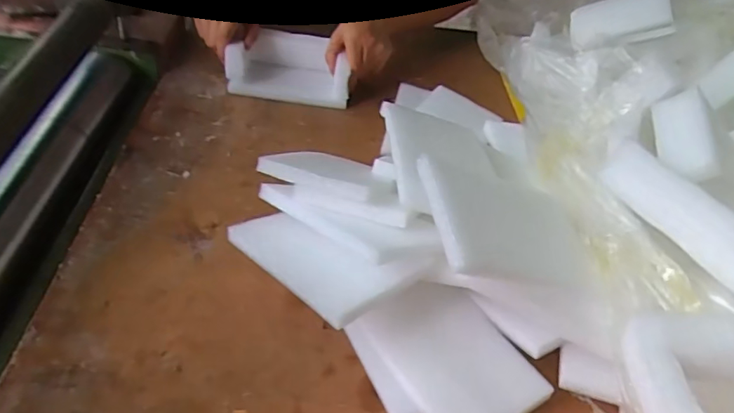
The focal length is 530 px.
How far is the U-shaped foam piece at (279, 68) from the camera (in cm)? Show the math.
Endpoints: (224, 56), (350, 75)
Actual size ~ 19.4 cm
Apparent size = sqrt((350 - 224)**2 + (75 - 56)**2) = 127 px
Depth = focal length * actual size / apparent size = 530 * 19.4 / 127 = 81.0 cm
